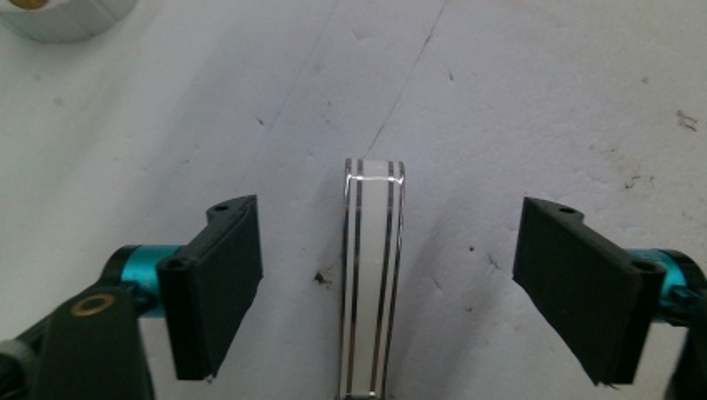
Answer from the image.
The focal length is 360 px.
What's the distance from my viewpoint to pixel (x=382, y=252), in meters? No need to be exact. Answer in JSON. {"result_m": 0.10}
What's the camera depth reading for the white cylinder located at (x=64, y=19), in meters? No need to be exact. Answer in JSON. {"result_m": 0.12}
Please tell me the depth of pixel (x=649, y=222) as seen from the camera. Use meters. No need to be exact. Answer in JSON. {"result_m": 0.13}
